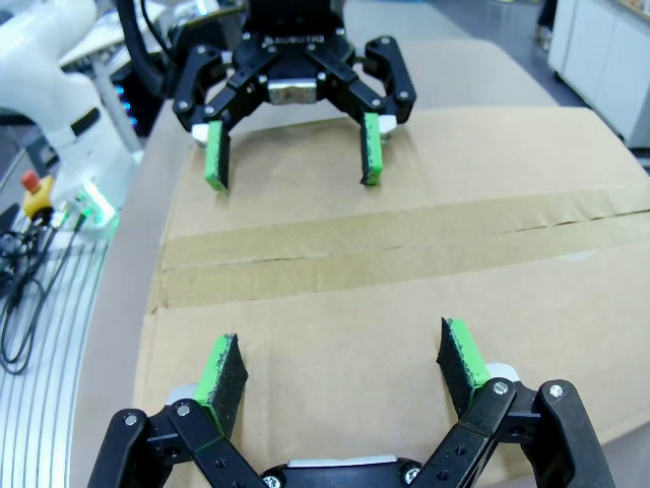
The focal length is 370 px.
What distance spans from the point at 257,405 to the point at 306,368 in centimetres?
2.6

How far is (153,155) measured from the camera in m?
0.448

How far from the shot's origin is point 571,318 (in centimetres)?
15.0

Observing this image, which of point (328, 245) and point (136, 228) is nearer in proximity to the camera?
point (328, 245)

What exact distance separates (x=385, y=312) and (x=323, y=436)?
63mm

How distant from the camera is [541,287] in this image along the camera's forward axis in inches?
6.54

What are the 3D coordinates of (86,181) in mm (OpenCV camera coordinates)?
(-382, -112, 503)

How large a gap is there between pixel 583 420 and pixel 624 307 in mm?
116

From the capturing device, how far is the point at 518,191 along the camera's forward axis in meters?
0.207

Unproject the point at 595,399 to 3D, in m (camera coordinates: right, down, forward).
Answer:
(0.120, 0.065, 0.125)

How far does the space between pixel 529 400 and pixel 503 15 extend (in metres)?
4.253

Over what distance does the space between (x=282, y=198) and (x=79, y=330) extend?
42.7 cm

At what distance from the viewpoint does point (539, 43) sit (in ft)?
8.314

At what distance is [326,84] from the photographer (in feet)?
0.741

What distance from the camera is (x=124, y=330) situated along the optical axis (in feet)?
0.968

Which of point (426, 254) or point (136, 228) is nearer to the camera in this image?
point (426, 254)

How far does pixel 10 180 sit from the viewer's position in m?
1.828

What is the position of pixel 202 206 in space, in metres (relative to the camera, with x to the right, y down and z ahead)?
(-0.077, -0.028, 0.224)

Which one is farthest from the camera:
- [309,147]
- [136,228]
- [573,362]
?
[136,228]

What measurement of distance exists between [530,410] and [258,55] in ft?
0.784

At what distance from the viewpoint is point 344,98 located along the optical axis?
0.227 meters

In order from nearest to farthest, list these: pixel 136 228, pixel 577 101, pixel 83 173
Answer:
pixel 136 228 → pixel 83 173 → pixel 577 101
